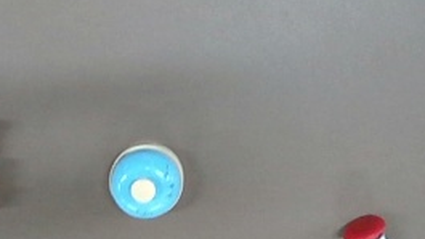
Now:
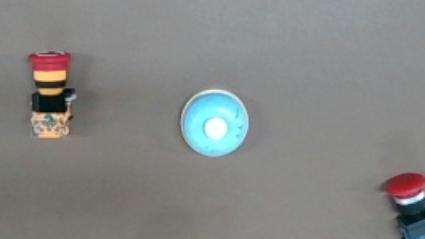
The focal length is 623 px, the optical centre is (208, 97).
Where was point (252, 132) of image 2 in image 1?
[189, 187]
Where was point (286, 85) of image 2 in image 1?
[221, 133]
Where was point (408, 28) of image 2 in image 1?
[349, 57]
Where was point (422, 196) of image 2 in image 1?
out of view
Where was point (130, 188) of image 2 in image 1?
out of view
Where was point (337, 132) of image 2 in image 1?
[284, 178]
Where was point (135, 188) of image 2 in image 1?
out of view
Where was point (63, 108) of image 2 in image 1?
out of view
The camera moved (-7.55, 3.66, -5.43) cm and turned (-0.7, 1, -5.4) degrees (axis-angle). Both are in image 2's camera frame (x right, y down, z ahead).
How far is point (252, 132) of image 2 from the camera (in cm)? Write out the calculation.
Match in image 1: (189, 187)
Lens distortion: small
Corrected for the turn = (189, 187) rotated by (0.7, -1, 5.4) degrees = (170, 177)
Disparity in x = 170 - 252 = -82 px
Pixels from centre = 170 - 208 = -38 px
Depth = (focal length · move right - pixels from centre · move ahead) / disparity = (623 · (-7.55) - (-38) · (-5.43)) / (-82) = (-4703.65 - 206.34) / (-82) = -4909.99 / (-82) = 59.9 cm
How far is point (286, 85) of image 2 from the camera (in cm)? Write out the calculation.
Match in image 1: (221, 133)
Lens distortion: small
Corrected for the turn = (221, 133) rotated by (0.7, -1, 5.4) degrees = (207, 126)
Disparity in x = 207 - 286 = -79 px
Pixels from centre = 207 - 208 = -1 px
Depth = (focal length · move right - pixels from centre · move ahead) / disparity = (623 · (-7.55) - (-1) · (-5.43)) / (-79) = (-4703.65 - 5.43) / (-79) = -4709.08 / (-79) = 59.6 cm
